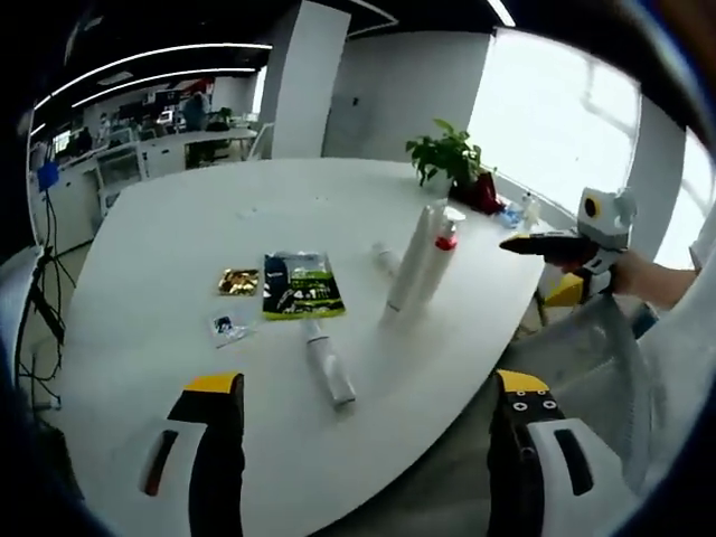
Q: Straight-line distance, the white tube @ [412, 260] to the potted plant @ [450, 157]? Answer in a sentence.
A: Between the white tube @ [412, 260] and the potted plant @ [450, 157], the distance is 83.7 centimetres.
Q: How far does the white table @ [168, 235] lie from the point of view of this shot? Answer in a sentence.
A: The white table @ [168, 235] lies at roughly 39.4 centimetres from the camera.
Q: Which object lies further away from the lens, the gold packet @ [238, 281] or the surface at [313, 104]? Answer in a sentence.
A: Between the gold packet @ [238, 281] and the surface at [313, 104], the greater distance from the camera belongs to the surface at [313, 104].
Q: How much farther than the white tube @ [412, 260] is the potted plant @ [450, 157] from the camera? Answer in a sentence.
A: Compared with the white tube @ [412, 260], the potted plant @ [450, 157] is farther from the lens by 61.6 centimetres.
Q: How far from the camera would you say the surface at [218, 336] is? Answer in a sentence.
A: The depth of the surface at [218, 336] is 25.7 centimetres.
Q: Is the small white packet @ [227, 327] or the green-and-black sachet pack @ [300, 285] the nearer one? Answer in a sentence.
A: Of the small white packet @ [227, 327] and the green-and-black sachet pack @ [300, 285], the one in front from the camera's view is the small white packet.
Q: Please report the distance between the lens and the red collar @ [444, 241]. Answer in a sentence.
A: In this image, the depth of the red collar @ [444, 241] is roughly 30.5 centimetres.
